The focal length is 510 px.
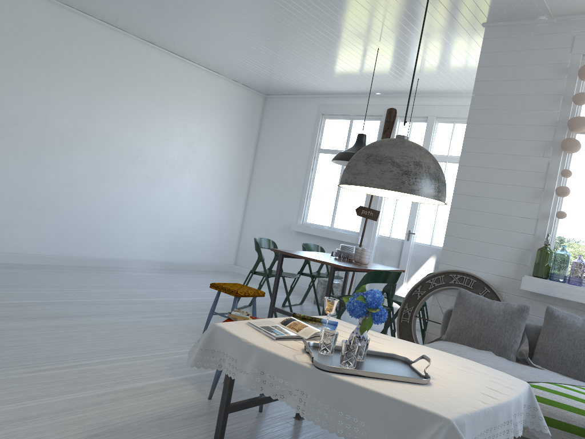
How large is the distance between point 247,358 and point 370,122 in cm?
693

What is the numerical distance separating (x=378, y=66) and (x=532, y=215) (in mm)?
3409

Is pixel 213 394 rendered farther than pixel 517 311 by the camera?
No

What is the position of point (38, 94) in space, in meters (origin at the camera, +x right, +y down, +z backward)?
(-3.50, -1.85, -6.97)

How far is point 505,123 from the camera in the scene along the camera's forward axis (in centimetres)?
502

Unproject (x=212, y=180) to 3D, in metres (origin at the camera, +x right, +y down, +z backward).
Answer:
(-1.52, -0.92, -9.62)

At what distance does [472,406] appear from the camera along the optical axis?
2.20 m

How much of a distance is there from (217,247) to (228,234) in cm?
36

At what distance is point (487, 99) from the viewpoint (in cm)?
516

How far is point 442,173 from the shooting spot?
8.71 ft

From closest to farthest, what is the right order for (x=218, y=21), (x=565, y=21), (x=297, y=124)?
1. (x=565, y=21)
2. (x=218, y=21)
3. (x=297, y=124)

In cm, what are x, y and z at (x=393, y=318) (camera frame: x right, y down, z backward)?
(112, 100, -562)

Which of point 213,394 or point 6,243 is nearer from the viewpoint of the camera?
point 213,394

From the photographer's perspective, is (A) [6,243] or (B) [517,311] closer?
(B) [517,311]

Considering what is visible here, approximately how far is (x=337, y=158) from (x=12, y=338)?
3.95 meters

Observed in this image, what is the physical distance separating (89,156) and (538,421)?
22.8ft

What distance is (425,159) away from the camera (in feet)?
8.47

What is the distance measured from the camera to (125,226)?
27.4ft

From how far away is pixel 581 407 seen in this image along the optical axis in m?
3.27

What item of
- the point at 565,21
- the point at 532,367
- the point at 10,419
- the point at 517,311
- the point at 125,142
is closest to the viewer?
the point at 10,419

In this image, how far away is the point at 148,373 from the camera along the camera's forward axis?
3837 mm

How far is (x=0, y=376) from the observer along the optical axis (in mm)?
3288

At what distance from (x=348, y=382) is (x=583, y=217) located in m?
3.45
